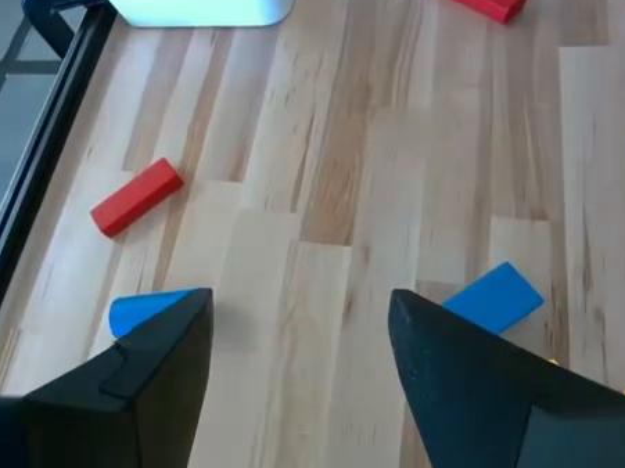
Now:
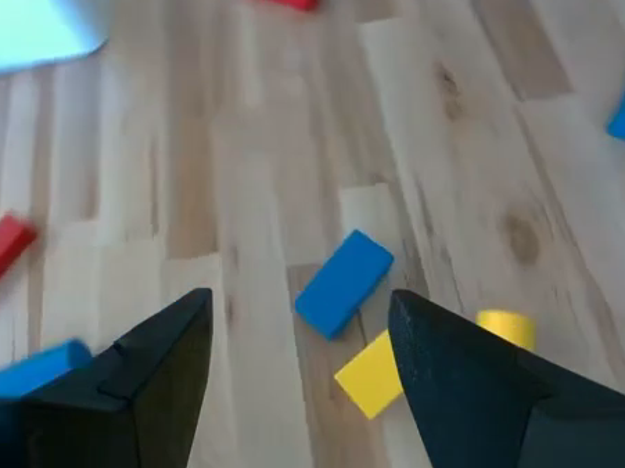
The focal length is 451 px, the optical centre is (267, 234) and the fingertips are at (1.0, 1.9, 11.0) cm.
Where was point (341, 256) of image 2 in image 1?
[483, 285]
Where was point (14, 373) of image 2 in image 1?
[134, 304]
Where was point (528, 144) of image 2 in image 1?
out of view
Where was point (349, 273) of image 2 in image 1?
[488, 304]
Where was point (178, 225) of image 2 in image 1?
[317, 208]
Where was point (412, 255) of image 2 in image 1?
[559, 305]
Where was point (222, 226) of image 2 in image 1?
[359, 221]
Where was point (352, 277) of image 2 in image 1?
[490, 310]
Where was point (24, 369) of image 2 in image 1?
[142, 303]
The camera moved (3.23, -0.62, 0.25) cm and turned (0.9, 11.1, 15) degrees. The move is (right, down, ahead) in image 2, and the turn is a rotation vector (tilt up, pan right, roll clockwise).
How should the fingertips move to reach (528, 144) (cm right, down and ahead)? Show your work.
Same point in image 1: out of view, so can't triangulate
Estimated depth: about 30.2 cm
Right of the camera: about 17.7 cm
Down from the camera: about -6.1 cm
From the fingertips = (right, down, depth) - fingertips = (17.7, -6.1, 30.2) - (1.0, 1.9, 11.0) = (16.7, -8.0, 19.2) cm
Is that point where the fingertips would close? no
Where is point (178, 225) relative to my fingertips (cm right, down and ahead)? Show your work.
Same point in image 1: (317, 208)
Lens distortion: small
Corrected for the turn = (317, 208) rotated by (-0.9, -11.1, -15) degrees = (223, 214)
Parallax in x = 223 - 178 = 45 px
Pixels from centre = 223 - 267 = -44 px
Depth = (focal length * move right - pixels from centre * move ahead) / parallax = (451 * 3.23 - (-44) * 0.25) / 45 = (1456.73 - (-11)) / 45 = 1467.73 / 45 = 32.6 cm
Right of the camera = (x - centre x) * depth / focal length = (178 - 267) * 32.6 / 451 = -6.4 cm
Down from the camera = (y - centre y) * depth / focal length = (225 - 234) * 32.6 / 451 = -0.7 cm
From the fingertips = (right, down, depth) - fingertips = (-6.4, -0.7, 32.6) - (1.0, 1.9, 11.0) = (-7.4, -2.6, 21.6) cm
Is that point where the fingertips would close? no
